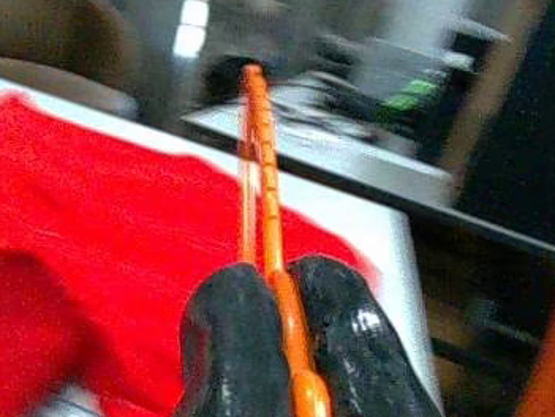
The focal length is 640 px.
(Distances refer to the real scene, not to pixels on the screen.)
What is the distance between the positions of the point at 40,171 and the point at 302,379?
0.47 m

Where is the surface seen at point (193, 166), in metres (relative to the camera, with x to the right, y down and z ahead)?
(-0.089, -0.043, 0.678)

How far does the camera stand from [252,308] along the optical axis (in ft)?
0.25

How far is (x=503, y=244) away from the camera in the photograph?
0.91 m

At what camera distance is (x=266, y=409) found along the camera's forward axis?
0.202 ft

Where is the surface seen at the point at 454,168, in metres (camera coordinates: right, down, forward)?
(0.256, -0.057, 0.965)

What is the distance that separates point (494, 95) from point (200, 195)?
1.643ft

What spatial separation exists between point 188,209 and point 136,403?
0.28 meters

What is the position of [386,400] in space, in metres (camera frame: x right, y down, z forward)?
(0.011, 0.020, 0.065)

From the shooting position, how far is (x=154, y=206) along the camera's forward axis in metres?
0.53

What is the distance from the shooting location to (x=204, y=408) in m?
0.06

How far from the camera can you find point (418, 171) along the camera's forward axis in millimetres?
1082

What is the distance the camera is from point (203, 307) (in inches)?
3.07

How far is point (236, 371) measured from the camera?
6.5cm

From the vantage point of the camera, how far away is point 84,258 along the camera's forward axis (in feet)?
1.37
